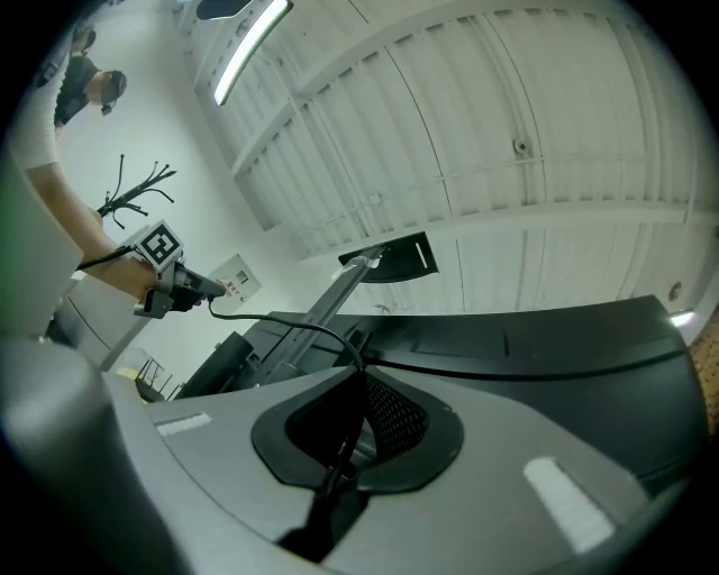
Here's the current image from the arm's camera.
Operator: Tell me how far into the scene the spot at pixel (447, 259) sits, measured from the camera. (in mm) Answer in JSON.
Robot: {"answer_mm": 1460}
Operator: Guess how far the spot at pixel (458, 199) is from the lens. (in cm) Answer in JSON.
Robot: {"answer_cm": 109.9}
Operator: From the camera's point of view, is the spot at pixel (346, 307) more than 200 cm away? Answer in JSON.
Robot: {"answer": true}
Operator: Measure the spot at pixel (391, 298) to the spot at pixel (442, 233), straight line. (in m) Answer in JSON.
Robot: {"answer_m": 1.130}
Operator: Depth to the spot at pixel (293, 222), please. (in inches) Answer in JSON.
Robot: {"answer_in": 80.7}
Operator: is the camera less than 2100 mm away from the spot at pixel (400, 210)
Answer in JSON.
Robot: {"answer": true}
